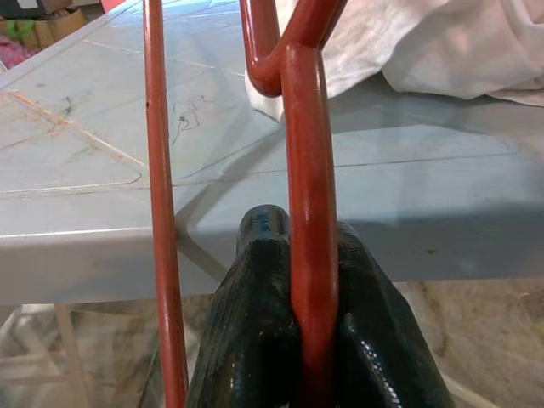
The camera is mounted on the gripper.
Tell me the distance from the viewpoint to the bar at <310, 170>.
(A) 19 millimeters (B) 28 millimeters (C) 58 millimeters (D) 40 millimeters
(C) 58 millimeters
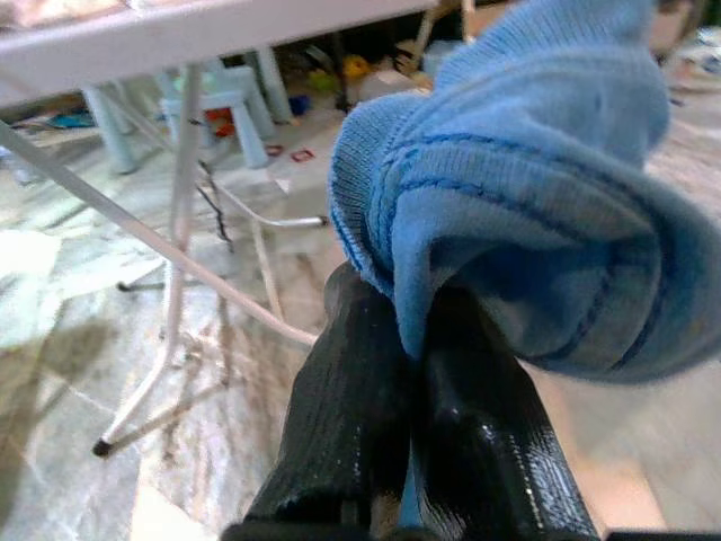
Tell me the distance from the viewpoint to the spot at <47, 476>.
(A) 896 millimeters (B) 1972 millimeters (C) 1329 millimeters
(A) 896 millimeters
